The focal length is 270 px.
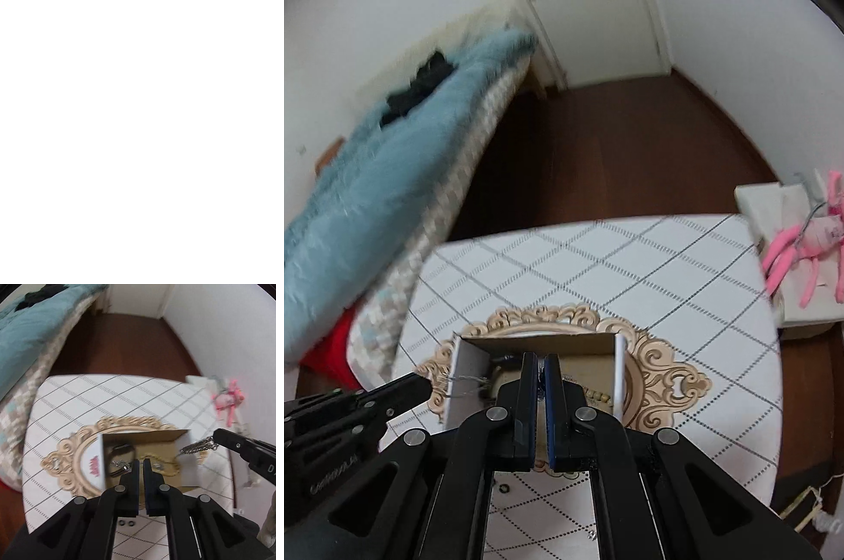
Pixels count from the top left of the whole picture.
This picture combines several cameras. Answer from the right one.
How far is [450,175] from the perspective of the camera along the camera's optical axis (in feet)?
2.054

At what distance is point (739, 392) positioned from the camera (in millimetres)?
230

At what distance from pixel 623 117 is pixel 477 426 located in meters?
1.646

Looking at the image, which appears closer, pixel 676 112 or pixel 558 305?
pixel 558 305

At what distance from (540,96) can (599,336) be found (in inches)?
83.39

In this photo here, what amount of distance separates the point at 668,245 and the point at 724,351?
159mm

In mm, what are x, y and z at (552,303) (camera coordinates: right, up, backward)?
(-16, -31, -353)

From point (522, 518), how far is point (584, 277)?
0.327 meters

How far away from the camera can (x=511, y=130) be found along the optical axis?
1.586 m

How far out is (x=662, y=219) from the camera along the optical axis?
367mm

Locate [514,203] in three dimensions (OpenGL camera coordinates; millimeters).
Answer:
(-222, 356, -1176)

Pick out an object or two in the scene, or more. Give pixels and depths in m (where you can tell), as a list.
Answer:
- box [543,345]: 0.279 m
- thin silver strand [478,378]
- pink plush toy [818,241]

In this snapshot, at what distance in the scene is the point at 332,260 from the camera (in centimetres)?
36.8

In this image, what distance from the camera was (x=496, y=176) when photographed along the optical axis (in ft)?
4.369

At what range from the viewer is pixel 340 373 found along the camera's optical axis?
0.374 m

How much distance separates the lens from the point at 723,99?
97.6 cm

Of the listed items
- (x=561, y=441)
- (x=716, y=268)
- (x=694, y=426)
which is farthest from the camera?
(x=716, y=268)

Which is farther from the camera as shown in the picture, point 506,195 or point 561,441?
point 506,195
